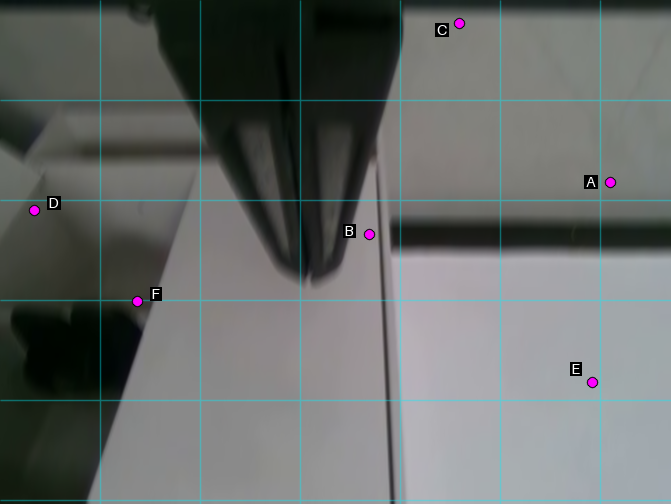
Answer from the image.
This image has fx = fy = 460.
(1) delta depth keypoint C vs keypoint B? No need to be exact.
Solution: Approximately 9 cm
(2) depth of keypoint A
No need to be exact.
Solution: Approximately 83 cm
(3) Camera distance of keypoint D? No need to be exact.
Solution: Approximately 67 cm
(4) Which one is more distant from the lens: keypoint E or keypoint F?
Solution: Keypoint F
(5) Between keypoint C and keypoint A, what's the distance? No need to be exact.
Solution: Approximately 43 cm
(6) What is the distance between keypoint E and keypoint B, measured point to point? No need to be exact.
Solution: Approximately 46 cm
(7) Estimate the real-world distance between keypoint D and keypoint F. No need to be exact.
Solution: Approximately 25 cm
